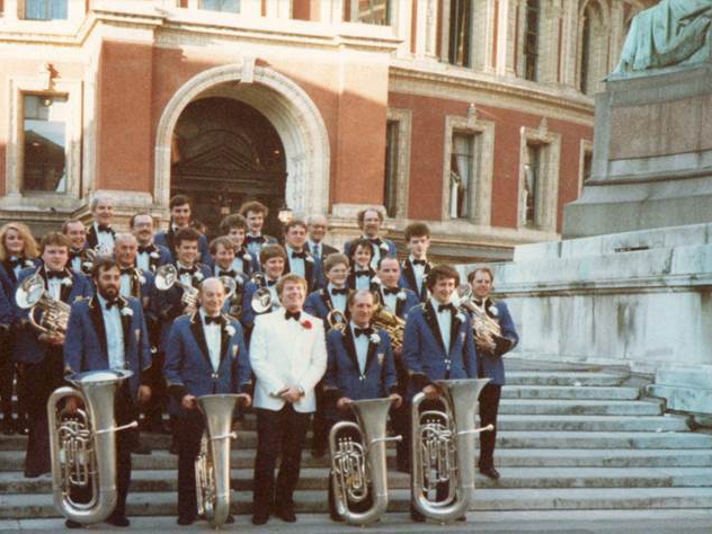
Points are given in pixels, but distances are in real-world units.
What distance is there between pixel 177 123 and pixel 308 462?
70.0ft

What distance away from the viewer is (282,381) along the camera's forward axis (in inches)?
332

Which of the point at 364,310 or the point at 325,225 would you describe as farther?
the point at 325,225

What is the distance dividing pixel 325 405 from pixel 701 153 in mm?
6424

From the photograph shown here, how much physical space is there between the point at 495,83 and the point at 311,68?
30.2 feet

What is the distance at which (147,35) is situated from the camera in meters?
26.1

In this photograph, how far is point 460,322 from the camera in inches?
352

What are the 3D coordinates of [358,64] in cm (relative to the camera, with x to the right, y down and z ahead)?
(8, -552, 2844)

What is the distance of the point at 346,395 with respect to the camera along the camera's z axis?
8.73m

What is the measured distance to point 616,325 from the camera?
12064mm

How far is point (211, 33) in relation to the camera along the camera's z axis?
88.8ft

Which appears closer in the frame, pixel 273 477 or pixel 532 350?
pixel 273 477

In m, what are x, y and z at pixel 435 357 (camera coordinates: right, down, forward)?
(0.67, 0.77, 8.81)

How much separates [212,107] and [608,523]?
2275cm

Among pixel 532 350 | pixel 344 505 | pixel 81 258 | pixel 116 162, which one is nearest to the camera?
pixel 344 505

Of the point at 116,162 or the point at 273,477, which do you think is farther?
the point at 116,162

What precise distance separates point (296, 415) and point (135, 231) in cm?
291

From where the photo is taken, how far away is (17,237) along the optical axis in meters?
9.47

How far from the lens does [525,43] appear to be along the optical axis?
37207mm

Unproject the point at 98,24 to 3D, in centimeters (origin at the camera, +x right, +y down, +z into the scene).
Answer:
(-651, -614, 2628)

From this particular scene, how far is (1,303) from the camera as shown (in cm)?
875

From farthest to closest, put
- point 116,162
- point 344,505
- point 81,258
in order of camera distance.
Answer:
point 116,162 → point 81,258 → point 344,505

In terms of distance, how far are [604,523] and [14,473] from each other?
16.4 ft
